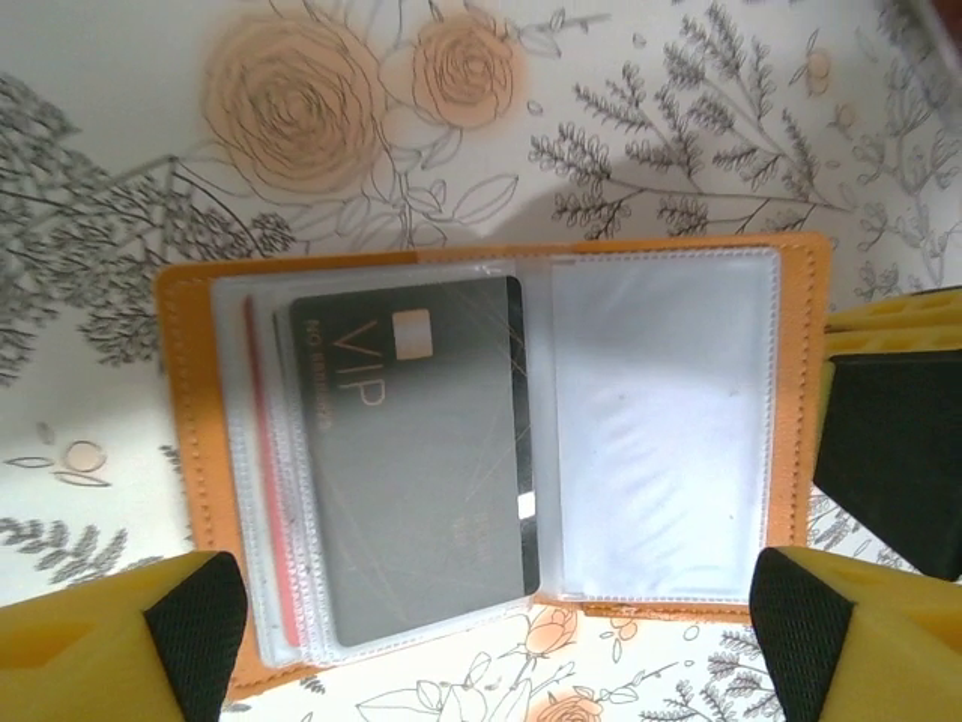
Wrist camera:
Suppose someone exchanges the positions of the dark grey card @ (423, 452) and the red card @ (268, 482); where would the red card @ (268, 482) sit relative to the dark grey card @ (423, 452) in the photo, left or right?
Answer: right
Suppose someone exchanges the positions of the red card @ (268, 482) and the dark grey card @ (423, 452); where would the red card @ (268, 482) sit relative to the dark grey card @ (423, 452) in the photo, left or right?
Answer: right
